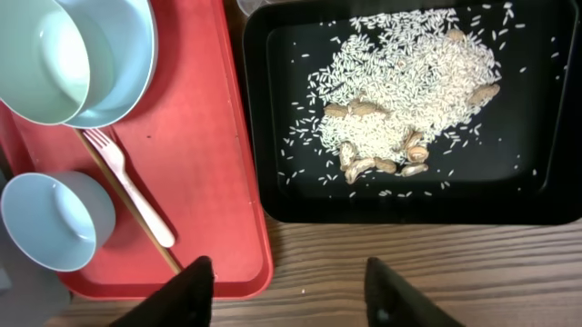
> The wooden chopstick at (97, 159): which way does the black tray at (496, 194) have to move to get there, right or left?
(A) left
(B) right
(A) left
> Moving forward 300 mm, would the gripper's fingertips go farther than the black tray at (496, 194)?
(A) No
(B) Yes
(B) Yes
